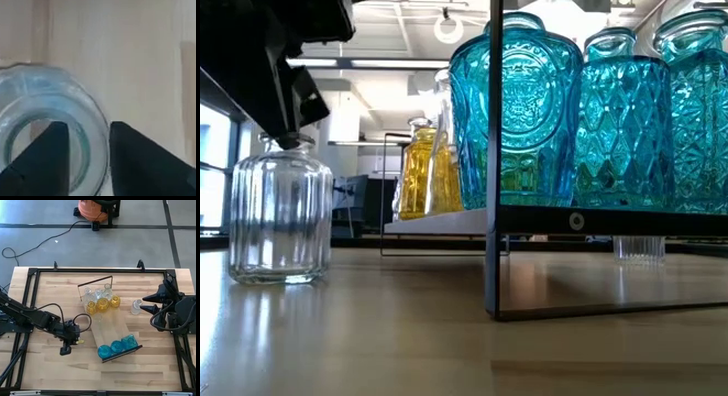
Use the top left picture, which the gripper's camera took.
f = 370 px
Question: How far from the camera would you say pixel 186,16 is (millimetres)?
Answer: Depth: 235mm.

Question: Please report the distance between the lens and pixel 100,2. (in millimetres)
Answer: I'd estimate 214mm.

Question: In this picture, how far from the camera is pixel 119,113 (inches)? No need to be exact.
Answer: Its depth is about 8in.

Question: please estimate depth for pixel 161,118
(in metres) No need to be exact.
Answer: The camera is 0.22m from pixel 161,118.

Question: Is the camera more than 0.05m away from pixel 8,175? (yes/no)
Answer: yes

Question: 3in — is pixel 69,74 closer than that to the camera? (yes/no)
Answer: no

